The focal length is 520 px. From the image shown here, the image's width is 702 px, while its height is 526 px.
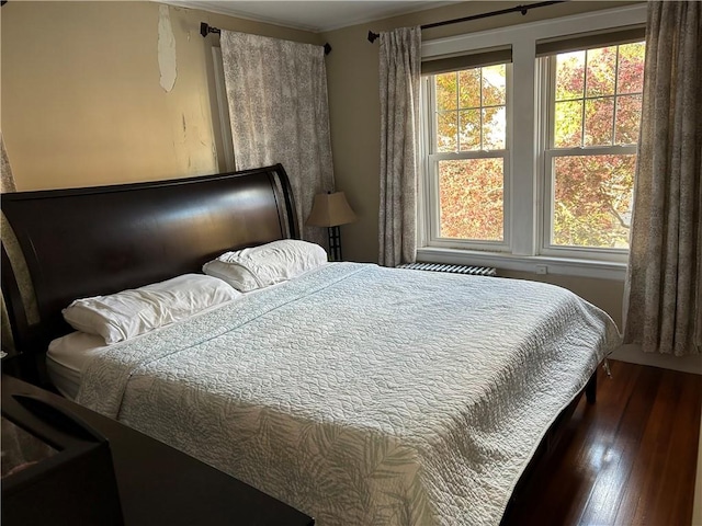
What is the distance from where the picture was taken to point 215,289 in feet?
8.88

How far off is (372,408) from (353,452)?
169 millimetres

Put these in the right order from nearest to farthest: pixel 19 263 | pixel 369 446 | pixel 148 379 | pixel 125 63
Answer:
pixel 369 446, pixel 148 379, pixel 19 263, pixel 125 63

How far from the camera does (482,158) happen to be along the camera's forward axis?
3.65 m

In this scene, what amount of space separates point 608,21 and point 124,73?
8.98ft

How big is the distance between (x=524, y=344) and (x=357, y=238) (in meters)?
2.41

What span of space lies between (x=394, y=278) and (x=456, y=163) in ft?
4.10

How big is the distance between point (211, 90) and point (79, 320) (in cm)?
177

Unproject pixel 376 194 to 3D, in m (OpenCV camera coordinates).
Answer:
(0.20, -0.54, 4.09)

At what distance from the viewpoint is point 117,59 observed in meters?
2.85

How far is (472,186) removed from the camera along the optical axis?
3.76 meters

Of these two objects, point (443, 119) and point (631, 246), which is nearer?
point (631, 246)

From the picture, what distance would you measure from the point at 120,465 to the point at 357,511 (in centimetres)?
65

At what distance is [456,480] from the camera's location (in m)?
1.49

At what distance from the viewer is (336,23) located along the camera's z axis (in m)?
3.90

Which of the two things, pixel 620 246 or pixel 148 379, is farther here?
pixel 620 246

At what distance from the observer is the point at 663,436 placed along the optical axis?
2.51 m

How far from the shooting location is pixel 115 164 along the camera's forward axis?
113 inches

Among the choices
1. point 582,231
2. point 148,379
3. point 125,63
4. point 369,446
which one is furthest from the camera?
point 582,231

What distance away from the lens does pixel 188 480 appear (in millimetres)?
1104

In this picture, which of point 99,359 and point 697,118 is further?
point 697,118

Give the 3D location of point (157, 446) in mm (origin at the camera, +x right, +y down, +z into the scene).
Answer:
(-449, 427, 1207)

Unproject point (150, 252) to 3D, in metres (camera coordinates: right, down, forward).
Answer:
(-1.07, -0.06, 2.79)
